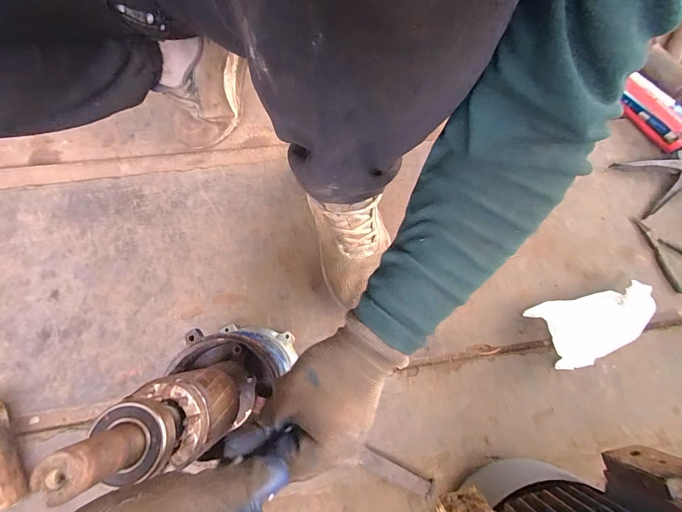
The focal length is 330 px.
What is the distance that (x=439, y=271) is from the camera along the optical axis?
0.255 m

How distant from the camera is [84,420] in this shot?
51.5 cm

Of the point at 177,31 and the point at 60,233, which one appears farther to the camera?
the point at 60,233

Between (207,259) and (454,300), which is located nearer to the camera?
(454,300)

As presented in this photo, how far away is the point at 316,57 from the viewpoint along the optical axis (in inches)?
6.06

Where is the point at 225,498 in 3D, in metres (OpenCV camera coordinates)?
(-0.063, 0.133, 0.180)

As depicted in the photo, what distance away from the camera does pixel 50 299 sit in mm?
553

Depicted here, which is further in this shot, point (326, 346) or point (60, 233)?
point (60, 233)

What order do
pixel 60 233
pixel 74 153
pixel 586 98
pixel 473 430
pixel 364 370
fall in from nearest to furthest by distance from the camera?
pixel 586 98
pixel 364 370
pixel 473 430
pixel 60 233
pixel 74 153

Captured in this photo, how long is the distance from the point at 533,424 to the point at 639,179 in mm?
490

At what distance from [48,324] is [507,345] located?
763 mm

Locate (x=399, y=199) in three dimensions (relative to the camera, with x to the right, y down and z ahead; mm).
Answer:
(107, -103, 602)

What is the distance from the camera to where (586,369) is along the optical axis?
1.789 feet

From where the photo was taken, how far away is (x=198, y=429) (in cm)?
24.5

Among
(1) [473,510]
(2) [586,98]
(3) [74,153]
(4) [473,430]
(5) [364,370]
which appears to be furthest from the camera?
(3) [74,153]

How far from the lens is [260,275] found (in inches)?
22.44

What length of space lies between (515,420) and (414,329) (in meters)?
0.397

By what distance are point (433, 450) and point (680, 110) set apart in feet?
2.479

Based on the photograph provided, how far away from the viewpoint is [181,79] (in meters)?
0.518

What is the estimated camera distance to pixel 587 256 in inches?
23.38

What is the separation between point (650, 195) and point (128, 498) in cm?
85.9

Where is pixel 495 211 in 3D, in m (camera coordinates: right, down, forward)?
(0.113, -0.033, 0.241)

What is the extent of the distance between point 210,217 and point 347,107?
47.2 cm
